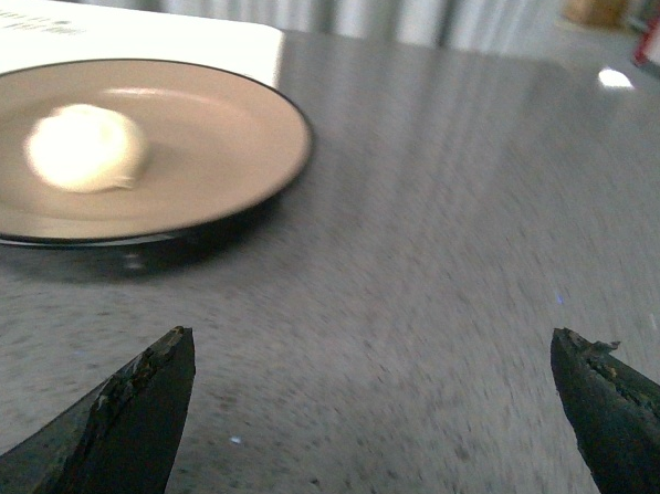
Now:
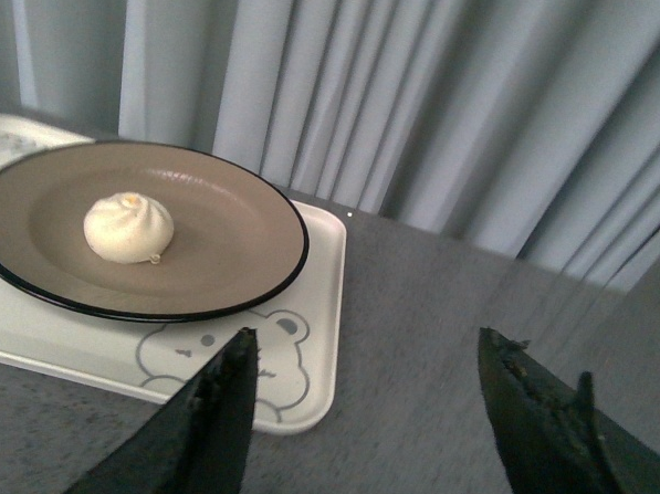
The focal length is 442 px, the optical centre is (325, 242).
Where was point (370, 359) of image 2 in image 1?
[305, 93]
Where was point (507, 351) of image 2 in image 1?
on the gripper
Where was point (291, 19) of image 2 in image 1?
out of view
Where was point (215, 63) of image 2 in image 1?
out of view
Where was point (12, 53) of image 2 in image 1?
out of view
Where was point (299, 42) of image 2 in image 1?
out of view
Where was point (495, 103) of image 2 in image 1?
out of view
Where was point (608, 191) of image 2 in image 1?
out of view
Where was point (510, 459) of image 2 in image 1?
on the gripper
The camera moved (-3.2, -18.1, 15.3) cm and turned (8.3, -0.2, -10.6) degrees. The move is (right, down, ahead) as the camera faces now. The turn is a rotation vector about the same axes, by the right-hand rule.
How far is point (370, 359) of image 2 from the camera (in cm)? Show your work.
Same point in image 1: (305, 93)
Lens distortion: small
Without the rotation = (305, 93) rotated by (-8.3, 0.2, 10.6) degrees = (328, 160)
Shift in y = 160 - 359 = -199 px
Pixels from centre = 160 - 242 = -82 px
Depth = (focal length * move down - pixels from centre * move ahead) / shift = (442 * (-18.1) - (-82) * 15.3) / (-199) = (-8000.2 - (-1254.6)) / (-199) = -6745.6 / (-199) = 33.9 cm
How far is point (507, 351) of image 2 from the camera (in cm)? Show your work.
Same point in image 1: it moves with the camera, so can't triangulate
Depth by eye: about 8.7 cm
